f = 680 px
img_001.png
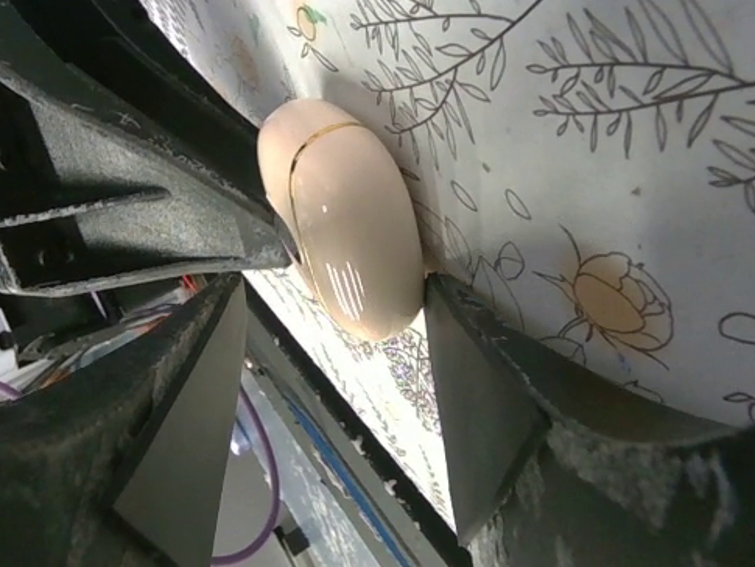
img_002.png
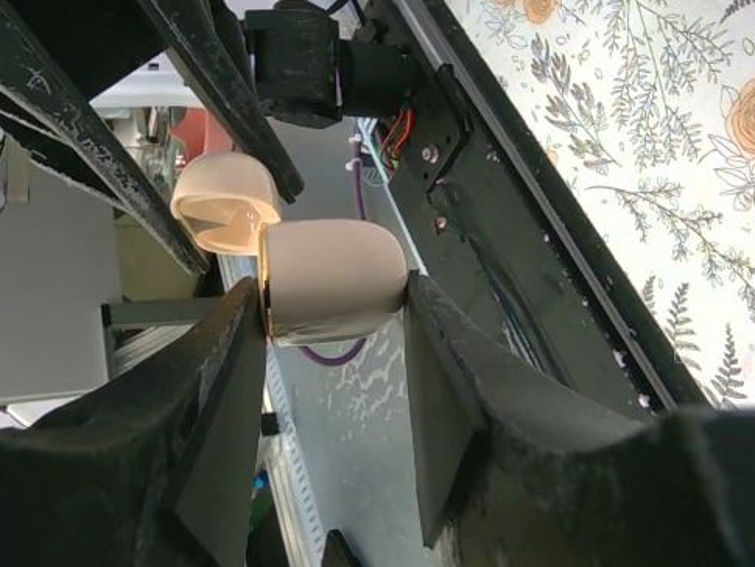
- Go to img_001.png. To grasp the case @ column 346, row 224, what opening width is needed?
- 0.027 metres.
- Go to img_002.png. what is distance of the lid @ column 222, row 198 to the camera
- 0.144 metres.
